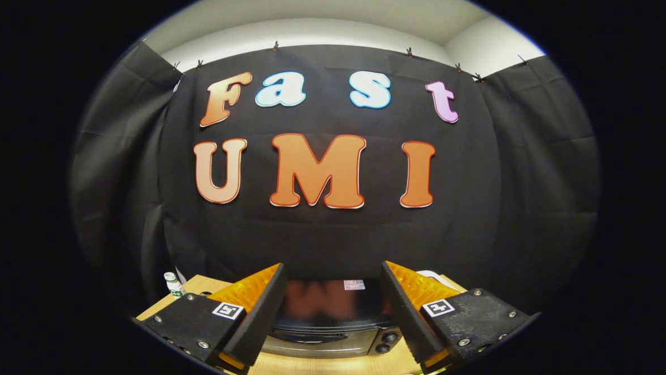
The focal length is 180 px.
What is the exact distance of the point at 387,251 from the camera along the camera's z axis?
2.142ft

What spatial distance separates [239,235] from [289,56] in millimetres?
964

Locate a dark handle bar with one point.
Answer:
(310, 337)

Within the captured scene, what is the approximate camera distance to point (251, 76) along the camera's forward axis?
65.0cm

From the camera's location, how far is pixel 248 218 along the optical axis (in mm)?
639

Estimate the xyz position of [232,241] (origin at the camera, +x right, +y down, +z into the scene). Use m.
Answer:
(-0.409, 0.251, 0.642)

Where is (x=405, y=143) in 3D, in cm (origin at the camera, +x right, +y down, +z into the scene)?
(28.6, -19.8, 66.7)

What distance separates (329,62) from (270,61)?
29.0 centimetres

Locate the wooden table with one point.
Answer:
(326, 369)

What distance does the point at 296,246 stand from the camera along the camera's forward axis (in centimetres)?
63.8

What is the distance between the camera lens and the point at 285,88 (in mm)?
652

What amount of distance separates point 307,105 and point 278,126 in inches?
5.89

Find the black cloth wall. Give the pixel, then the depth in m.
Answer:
(332, 233), 0.642 m

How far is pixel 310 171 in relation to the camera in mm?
636

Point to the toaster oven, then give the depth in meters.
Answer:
(332,324), 0.221 meters

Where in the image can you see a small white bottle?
(173,285)

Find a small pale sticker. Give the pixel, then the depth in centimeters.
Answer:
(354, 285), 36.2 centimeters

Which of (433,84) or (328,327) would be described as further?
(433,84)

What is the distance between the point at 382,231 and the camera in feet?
2.143

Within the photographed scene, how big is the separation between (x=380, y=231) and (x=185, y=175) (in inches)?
34.51

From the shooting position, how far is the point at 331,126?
65.0 cm

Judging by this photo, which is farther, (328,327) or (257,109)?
(257,109)
